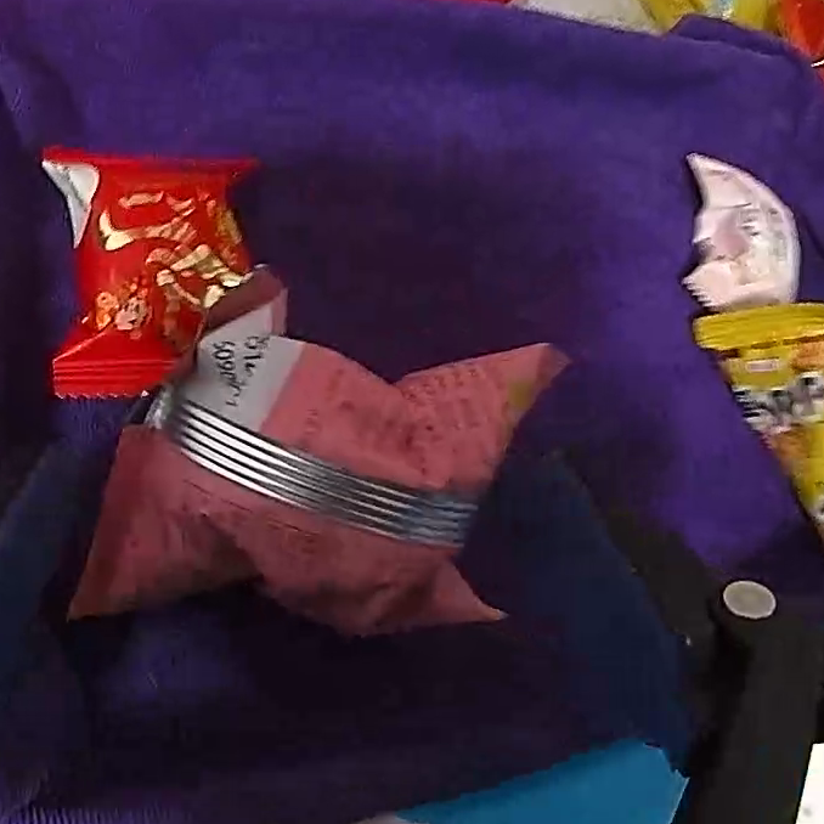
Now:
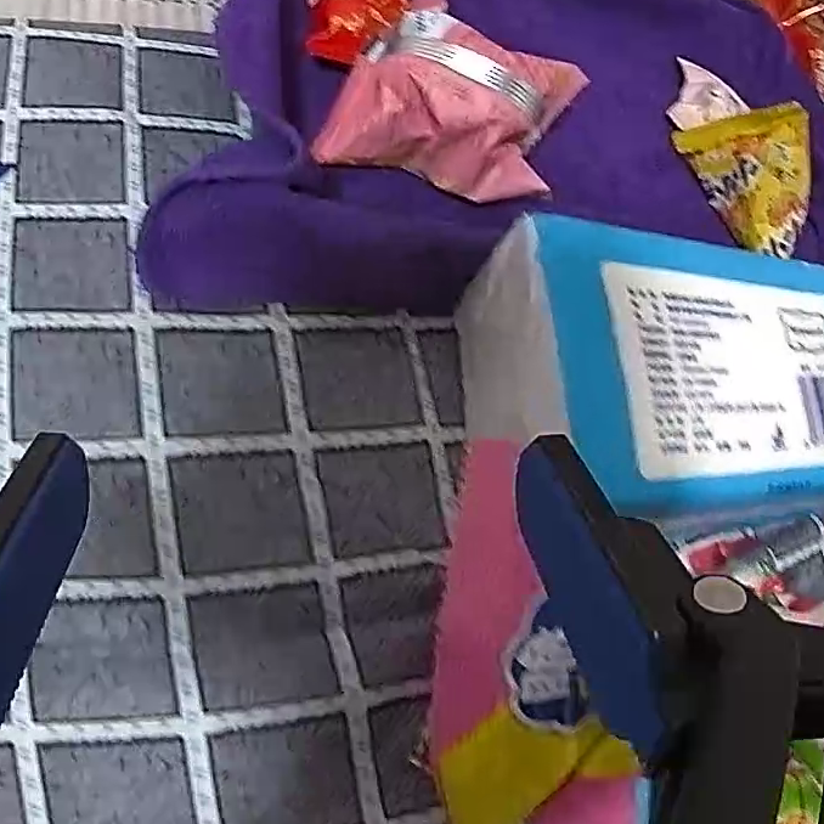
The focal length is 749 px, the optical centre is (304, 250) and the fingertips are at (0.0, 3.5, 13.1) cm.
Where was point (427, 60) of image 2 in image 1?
[239, 485]
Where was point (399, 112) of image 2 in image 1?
[203, 565]
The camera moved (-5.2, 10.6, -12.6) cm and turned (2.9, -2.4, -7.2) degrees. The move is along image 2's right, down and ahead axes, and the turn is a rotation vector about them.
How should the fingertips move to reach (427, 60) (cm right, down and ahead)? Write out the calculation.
Match in image 1: (239, 485)
Lens distortion: small
Corrected for the turn = (239, 485) rotated by (-2.9, 2.4, 7.2) degrees = (238, 518)
Shift in y = 518 − 60 = 458 px
Pixels from centre = 518 − 250 = 268 px
Depth = (focal length × move down − pixels from centre × move ahead) / shift = (749 × 10.6 − 268 × (-12.6)) / 458 = (7939.4 − (-3376.8)) / 458 = 11316.2 / 458 = 24.7 cm
Right of the camera ≈ 4.2 cm
Down from the camera ≈ -6.5 cm
Offset = (right, down, depth) − fingertips = (4.2, -6.5, 24.7) − (0.0, 3.5, 13.1) = (4.2, -10.0, 11.6) cm
Between the fingers? no
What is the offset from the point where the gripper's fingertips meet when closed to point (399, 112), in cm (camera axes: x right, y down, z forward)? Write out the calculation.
Match in image 1: (203, 565)
Lens distortion: significant, but it mostly cancels in the depth
Corrected for the turn = (203, 565) rotated by (-2.9, 2.4, 7.2) degrees = (191, 595)
Shift in y = 595 − 112 = 483 px
Pixels from centre = 595 − 250 = 345 px
Depth = (focal length × move down − pixels from centre × move ahead) / shift = (749 × 10.6 − 345 × (-12.6)) / 483 = (7939.4 − (-4347)) / 483 = 12286.4 / 483 = 25.4 cm
Right of the camera = (x − centre x) × depth / focal length = (399 − 304) × 25.4 / 749 = 3.2 cm
Down from the camera = (y − centre y) × depth / focal length = (112 − 250) × 25.4 / 749 = -4.7 cm
Offset = (right, down, depth) − fingertips = (3.2, -4.7, 25.4) − (0.0, 3.5, 13.1) = (3.2, -8.2, 12.3) cm
Between the fingers? no
